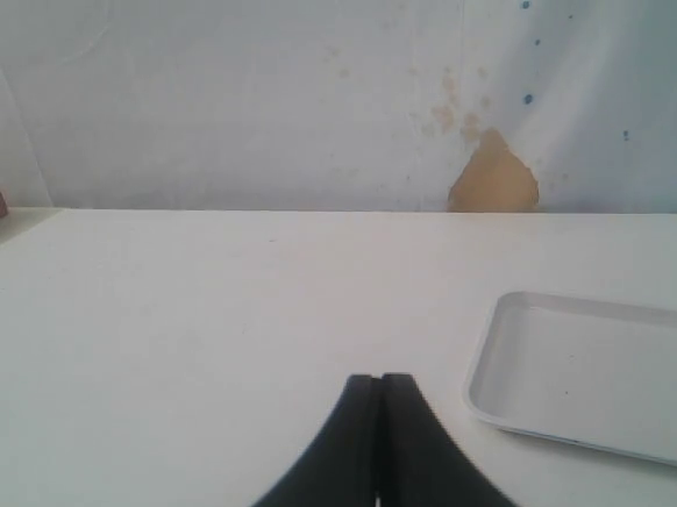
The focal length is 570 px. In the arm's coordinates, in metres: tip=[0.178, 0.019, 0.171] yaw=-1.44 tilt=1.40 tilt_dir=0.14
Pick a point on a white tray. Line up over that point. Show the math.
White tray: pixel (621, 378)
Spot straight below the gripper: below the picture
Gap right in the picture ≈ 0.174 m
Gap up in the picture ≈ 0.231 m
Picture right, in the arm's axes = (cos(yaw), sin(yaw)) = (cos(-1.44), sin(-1.44)) = (0.130, -0.991)
Picture up, in the arm's axes = (-sin(yaw), cos(yaw)) = (0.991, 0.130)
Move = gap right · picture right + gap up · picture up = 0.174 · (0.130, -0.991) + 0.231 · (0.991, 0.130) = (0.252, -0.142) m
New position = tip + move = (0.178, 0.019) + (0.252, -0.142) = (0.430, -0.123) m
Length of the move = √(0.252² + (-0.142)²) = 0.289 m
Already lined up (within 0.02 m)? 0.289 ≥ 0.02, so no
